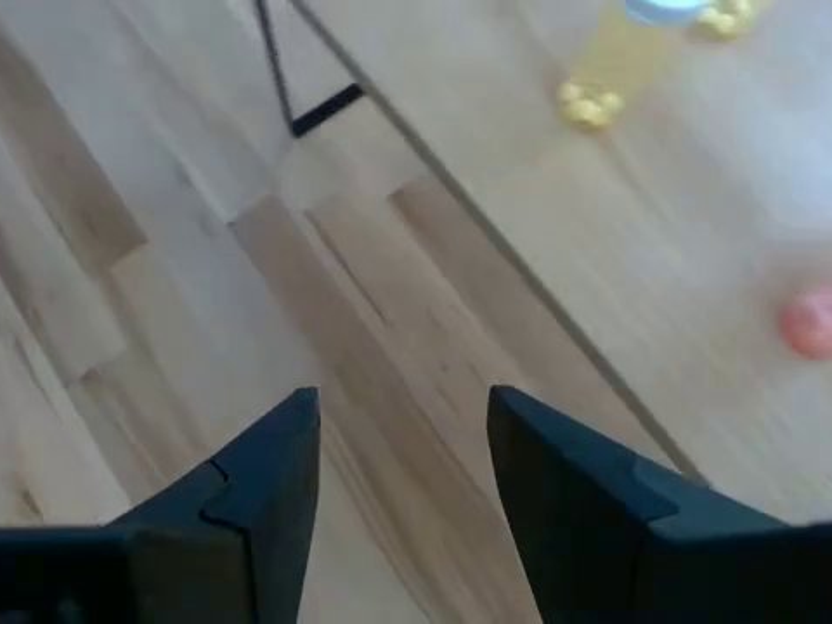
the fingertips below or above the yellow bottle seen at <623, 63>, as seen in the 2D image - Below.
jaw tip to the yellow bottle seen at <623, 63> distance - 147 mm.
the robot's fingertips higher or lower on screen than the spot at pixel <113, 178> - Lower.
